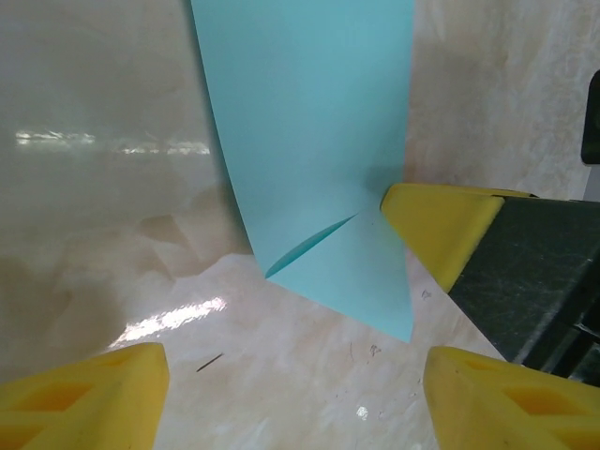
Q1. How far do the fingertips need to slide left or right to match up with the paper seen at (309, 75)? Measure in cm.
A1. Right: 0.4 cm.

Q2. Teleop check: in the wrist view, should I jog up or down to line up with the paper seen at (309, 75), and how far? Measure in cm.
A2. Up: 6.4 cm.

Q3. How far ahead of the fingertips, along the gripper's axis, is the paper seen at (309, 75)? Measure in cm.
A3. 6.5 cm.

